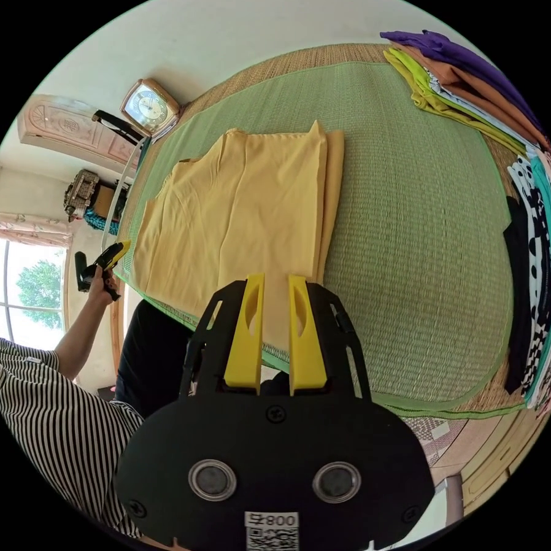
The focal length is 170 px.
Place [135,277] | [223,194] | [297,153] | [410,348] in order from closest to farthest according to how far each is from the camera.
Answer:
[410,348] < [297,153] < [223,194] < [135,277]

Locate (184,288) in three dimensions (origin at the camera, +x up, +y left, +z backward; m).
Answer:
(-0.024, 0.183, -0.321)

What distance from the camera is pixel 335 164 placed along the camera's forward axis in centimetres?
19.9

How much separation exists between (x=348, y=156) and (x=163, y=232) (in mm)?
463

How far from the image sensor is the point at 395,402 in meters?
0.138

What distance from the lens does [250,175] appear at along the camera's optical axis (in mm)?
281

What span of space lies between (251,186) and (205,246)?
0.452 feet

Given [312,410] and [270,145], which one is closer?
[312,410]

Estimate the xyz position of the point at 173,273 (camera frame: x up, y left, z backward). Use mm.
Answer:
(6, 230, -351)

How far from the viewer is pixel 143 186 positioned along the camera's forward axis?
648mm

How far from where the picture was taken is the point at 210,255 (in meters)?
0.298

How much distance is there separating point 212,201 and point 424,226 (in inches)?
13.95

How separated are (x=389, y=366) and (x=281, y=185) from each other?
288mm

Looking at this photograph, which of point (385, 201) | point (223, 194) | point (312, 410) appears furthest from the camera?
point (223, 194)

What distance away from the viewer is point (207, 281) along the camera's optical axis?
292mm

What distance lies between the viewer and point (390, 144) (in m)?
0.179

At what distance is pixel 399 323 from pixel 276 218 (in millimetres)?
209

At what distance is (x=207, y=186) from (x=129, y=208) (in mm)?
801

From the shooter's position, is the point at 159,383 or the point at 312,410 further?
the point at 159,383

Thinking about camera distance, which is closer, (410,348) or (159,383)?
(410,348)

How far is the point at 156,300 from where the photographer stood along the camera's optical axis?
389 mm

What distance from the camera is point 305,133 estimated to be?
239 mm

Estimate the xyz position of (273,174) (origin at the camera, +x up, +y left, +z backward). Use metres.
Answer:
(0.169, 0.003, -0.262)
